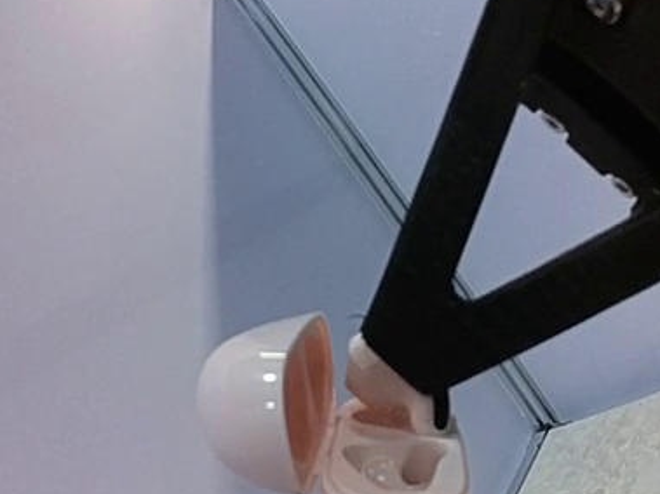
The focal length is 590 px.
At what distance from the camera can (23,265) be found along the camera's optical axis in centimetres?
51.9

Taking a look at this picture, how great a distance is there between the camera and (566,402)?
2.854 ft

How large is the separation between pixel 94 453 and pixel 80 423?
0.029 m

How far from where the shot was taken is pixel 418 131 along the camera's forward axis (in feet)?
2.765

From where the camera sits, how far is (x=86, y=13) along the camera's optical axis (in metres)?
0.695

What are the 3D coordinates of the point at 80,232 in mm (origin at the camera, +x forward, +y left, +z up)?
(573, 255, 15)

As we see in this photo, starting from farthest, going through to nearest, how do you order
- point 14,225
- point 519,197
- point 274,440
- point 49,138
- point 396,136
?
point 396,136
point 519,197
point 49,138
point 14,225
point 274,440

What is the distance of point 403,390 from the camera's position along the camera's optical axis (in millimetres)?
87

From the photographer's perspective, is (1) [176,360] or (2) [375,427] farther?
(1) [176,360]

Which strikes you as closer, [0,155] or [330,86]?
[0,155]

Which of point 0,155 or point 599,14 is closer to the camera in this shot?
point 599,14

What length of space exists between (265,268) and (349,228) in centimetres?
17.0

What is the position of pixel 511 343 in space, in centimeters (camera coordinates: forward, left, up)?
(8.3, -2.6, -1.4)

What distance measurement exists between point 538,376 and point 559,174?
1.101ft

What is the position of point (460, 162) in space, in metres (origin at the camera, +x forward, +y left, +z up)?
(0.083, -0.019, 0.012)

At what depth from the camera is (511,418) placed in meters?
0.864

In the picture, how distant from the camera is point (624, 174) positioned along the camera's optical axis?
0.353ft

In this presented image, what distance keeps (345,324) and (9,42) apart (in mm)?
540

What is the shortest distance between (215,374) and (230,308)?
581mm

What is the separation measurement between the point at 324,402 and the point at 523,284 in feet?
0.114

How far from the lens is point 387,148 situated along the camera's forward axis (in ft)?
2.901

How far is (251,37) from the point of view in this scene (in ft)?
2.922

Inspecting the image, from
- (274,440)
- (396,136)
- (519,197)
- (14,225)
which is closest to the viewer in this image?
(274,440)
